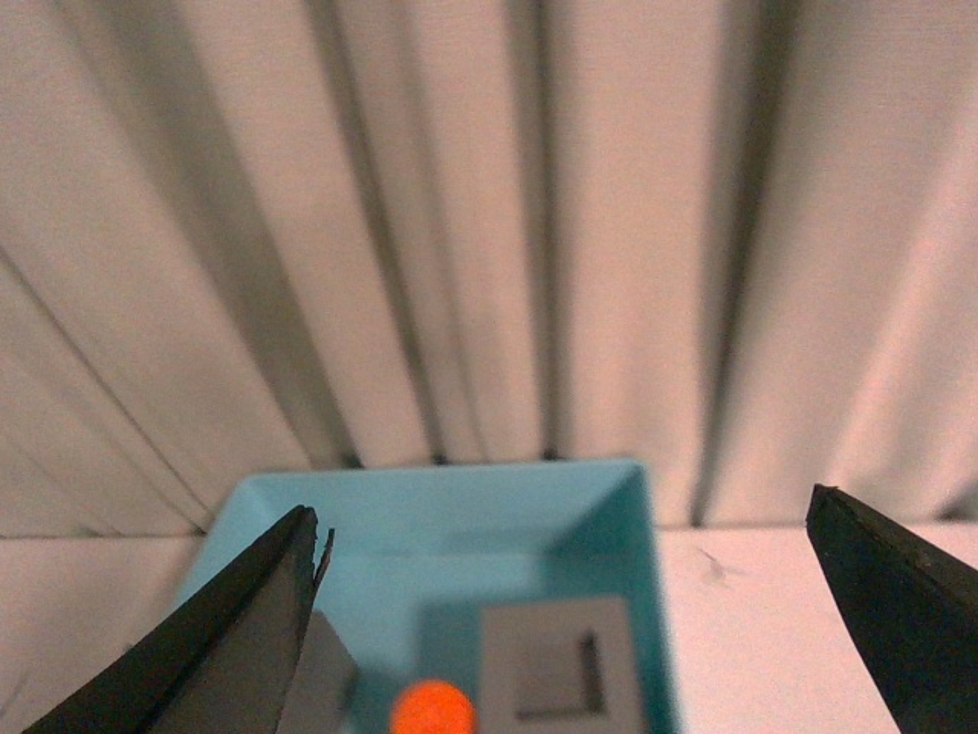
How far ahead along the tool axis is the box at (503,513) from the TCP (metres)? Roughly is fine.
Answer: Estimated 0.28 m.
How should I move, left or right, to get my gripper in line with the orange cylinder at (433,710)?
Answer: Confirmed: left.
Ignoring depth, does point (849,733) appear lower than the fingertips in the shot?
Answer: Yes.
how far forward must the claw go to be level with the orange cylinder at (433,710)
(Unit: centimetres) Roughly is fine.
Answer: It's 12 cm.
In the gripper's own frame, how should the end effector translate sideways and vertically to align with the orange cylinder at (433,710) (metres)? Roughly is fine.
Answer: The gripper should go 0.04 m to the left and 0.26 m down.
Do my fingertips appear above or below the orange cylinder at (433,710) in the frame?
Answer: The fingertips appear above the orange cylinder at (433,710) in the frame.
